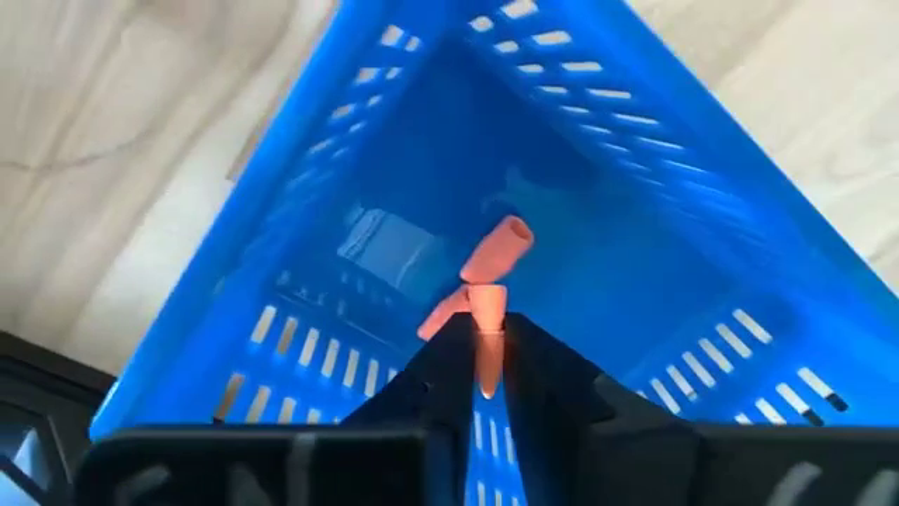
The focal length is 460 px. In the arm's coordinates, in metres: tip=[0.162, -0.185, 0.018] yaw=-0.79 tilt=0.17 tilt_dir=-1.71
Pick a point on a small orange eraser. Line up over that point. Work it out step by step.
Small orange eraser: pixel (486, 338)
Going straight down, the gripper lands at: (477, 276)
Gap right in the image ≈ -0.004 m
Gap up in the image ≈ 0.006 m (measured in the arm's xy plane; from this camera angle, the point appears below the landing spot)
Image right, in the arm's axes = (cos(yaw), sin(yaw)) = (cos(-0.79), sin(-0.79)) = (0.704, -0.710)
Image up, in the arm's axes = (-sin(yaw), cos(yaw)) = (0.710, 0.704)
Move = gap right × image right + gap up × image up = -0.004 × (0.704, -0.710) + 0.006 × (0.710, 0.704) = (0.001, 0.007) m
New position = tip + move = (0.162, -0.185) + (0.001, 0.007) = (0.163, -0.178) m
Length of the move = √(0.001² + 0.007²) = 0.007 m
Already lined up (within 0.02 m)? 0.007 < 0.02, so yes
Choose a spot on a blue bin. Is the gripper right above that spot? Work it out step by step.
Blue bin: pixel (420, 167)
Going straight down, the gripper lands at: (477, 276)
Gap right in the image ≈ -0.016 m
Gap up in the image ≈ 0.032 m
Image right, in the arm's axes = (cos(yaw), sin(yaw)) = (cos(-0.79), sin(-0.79)) = (0.704, -0.710)
Image up, in the arm's axes = (-sin(yaw), cos(yaw)) = (0.710, 0.704)
Move = gap right × image right + gap up × image up = -0.016 × (0.704, -0.710) + 0.032 × (0.710, 0.704) = (0.011, 0.034) m
New position = tip + move = (0.162, -0.185) + (0.011, 0.034) = (0.173, -0.151) m
Length of the move = √(0.011² + 0.034²) = 0.036 m
Lined up (within 0.02 m)? 0.036 ≥ 0.02, so no
